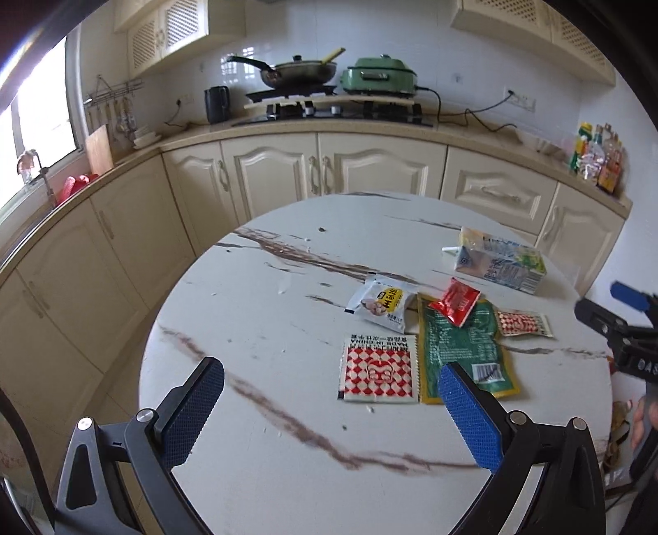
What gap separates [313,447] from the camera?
14.6cm

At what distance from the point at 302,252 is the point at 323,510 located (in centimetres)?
25.7

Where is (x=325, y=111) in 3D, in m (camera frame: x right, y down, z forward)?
(-0.025, -0.673, 0.838)

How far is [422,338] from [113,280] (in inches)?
48.99

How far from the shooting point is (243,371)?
190 mm

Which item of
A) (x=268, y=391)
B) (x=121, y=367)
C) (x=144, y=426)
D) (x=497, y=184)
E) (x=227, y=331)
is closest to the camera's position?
(x=144, y=426)

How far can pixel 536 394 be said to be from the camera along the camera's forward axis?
0.153m

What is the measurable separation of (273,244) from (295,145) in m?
0.622

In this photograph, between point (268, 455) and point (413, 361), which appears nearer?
point (268, 455)

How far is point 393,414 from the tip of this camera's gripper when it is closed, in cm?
7.2

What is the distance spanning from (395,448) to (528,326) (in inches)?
6.90

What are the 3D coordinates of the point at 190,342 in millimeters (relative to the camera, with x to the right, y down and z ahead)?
(-126, 48, 210)

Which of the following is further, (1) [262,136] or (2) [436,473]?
(1) [262,136]

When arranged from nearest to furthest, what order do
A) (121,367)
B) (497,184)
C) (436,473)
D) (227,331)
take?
(436,473), (227,331), (497,184), (121,367)

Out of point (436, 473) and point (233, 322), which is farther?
point (233, 322)

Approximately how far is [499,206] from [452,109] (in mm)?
649

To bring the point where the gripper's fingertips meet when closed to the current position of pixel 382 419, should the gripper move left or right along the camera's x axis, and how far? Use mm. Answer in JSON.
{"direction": "right", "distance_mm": 34}

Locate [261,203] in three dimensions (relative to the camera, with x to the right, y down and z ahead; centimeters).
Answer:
(-27.6, -33.7, 98.1)

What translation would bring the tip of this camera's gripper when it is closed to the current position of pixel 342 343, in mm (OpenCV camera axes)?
(9, 9, 77)

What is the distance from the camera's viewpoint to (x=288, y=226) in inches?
13.87

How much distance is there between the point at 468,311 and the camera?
8.69 inches

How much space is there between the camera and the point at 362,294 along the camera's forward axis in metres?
0.249

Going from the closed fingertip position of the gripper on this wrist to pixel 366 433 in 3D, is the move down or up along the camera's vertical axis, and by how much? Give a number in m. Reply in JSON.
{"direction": "down", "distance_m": 0.059}

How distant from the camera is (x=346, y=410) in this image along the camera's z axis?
0.165 meters

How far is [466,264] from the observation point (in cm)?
26.2

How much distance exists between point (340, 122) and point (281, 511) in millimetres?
858

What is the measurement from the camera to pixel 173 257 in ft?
4.068
